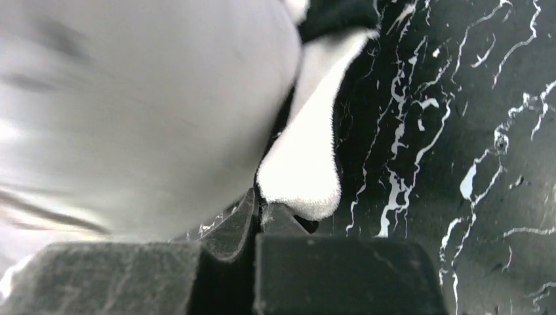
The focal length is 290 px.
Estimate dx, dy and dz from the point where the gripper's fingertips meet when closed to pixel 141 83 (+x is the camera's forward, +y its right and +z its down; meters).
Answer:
(0.000, -0.065, -0.058)

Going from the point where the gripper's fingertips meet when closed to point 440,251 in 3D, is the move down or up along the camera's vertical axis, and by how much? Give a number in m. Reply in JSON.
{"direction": "down", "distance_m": 0.053}

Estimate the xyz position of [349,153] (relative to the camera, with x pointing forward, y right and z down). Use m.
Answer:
(0.307, 0.077, -0.007)

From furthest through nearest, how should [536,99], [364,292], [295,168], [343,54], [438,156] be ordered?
[438,156] > [536,99] > [343,54] > [295,168] > [364,292]

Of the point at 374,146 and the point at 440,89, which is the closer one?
the point at 440,89

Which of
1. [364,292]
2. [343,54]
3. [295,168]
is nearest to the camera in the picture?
[364,292]

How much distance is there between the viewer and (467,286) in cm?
20.2

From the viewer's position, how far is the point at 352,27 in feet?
0.543

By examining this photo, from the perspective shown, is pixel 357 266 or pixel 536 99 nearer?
pixel 357 266

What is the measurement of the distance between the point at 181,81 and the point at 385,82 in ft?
0.703

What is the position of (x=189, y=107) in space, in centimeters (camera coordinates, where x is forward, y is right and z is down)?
(16.7, -5.2, -3.1)

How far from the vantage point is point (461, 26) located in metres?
0.244

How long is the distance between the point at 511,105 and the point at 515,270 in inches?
4.49

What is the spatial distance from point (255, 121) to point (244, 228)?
0.362 ft

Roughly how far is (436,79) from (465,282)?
0.548 ft

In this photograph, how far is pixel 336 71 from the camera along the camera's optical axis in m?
0.151

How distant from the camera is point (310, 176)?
0.406ft

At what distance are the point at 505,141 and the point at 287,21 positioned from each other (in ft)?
0.579

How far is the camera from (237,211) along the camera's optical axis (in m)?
0.107

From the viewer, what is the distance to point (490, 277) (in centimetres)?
19.4

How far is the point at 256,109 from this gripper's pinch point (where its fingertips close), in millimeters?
63

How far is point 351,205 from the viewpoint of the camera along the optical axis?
291 millimetres

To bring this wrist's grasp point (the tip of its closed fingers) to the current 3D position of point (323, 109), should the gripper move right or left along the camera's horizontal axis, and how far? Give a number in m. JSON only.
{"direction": "right", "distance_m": 0.030}

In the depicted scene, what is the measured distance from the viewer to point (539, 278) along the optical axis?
17.6 centimetres

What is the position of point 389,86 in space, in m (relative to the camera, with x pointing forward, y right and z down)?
(0.287, 0.112, -0.075)
